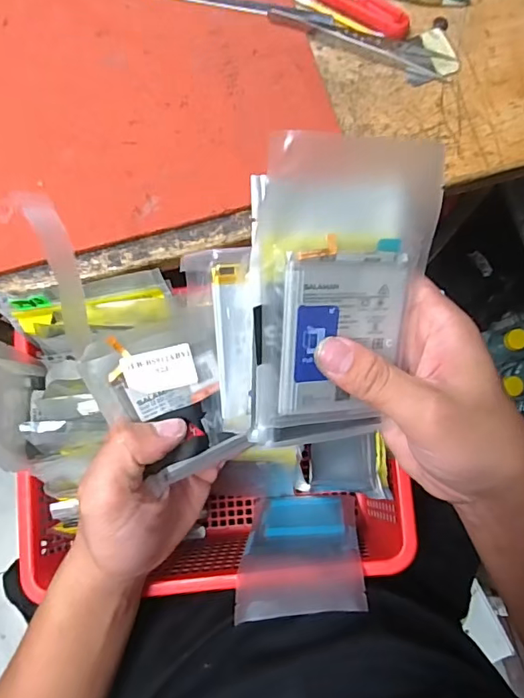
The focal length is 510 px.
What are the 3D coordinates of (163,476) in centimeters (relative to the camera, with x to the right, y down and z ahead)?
(-5.4, 7.2, 28.1)

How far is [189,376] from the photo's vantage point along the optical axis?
27.1cm

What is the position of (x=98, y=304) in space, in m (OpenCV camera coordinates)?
(-0.101, -0.026, 0.331)

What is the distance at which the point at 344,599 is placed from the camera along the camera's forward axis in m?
0.29

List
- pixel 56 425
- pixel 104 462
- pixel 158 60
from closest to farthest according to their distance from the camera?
1. pixel 104 462
2. pixel 56 425
3. pixel 158 60

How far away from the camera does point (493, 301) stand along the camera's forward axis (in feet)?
2.57

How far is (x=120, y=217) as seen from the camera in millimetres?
341

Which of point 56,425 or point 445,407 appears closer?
point 445,407

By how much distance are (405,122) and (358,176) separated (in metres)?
0.16

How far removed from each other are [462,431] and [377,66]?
27.3 cm

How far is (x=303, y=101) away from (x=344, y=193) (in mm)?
159

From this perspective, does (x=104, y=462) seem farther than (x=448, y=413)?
Yes

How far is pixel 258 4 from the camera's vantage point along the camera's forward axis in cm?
37.5

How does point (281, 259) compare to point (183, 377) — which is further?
point (183, 377)

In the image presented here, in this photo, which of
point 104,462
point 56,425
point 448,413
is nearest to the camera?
point 448,413

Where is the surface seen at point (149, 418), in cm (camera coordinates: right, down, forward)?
(-5.9, 3.8, 27.3)

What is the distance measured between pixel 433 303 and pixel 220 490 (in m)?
0.26

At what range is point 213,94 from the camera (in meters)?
0.36

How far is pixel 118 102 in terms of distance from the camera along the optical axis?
14.13 inches

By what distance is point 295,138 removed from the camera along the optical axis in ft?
0.68

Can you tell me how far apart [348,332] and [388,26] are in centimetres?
24.4

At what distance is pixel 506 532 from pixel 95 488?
8.63 inches

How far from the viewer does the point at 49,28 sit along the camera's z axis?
1.218 feet
